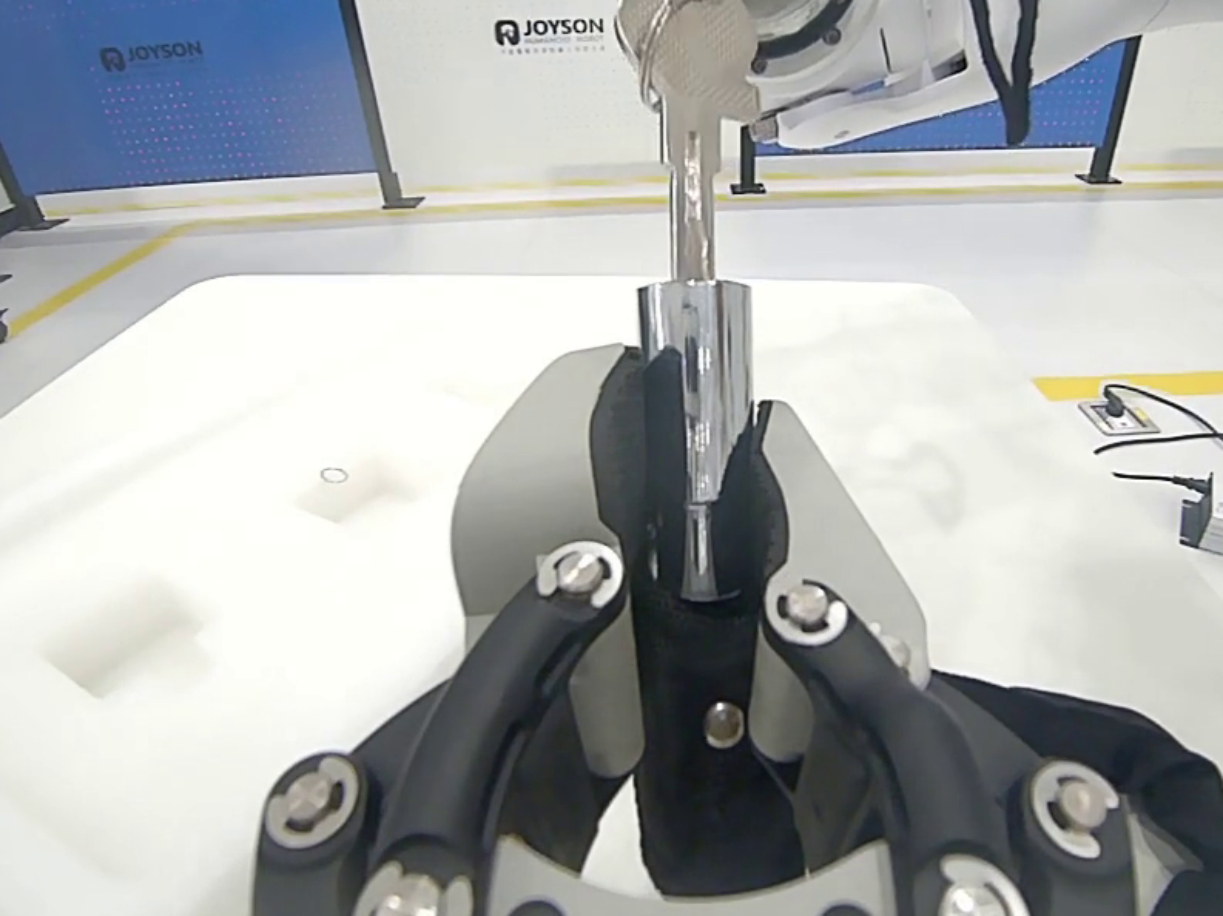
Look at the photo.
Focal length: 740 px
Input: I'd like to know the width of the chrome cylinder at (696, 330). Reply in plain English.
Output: From the image, the width of the chrome cylinder at (696, 330) is estimated at 0.015 m.
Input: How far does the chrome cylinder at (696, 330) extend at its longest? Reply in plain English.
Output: Measured along its longest side, the chrome cylinder at (696, 330) is about 0.050 m.
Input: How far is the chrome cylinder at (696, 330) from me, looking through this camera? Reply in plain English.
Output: The camera depth at the chrome cylinder at (696, 330) is 0.118 m.
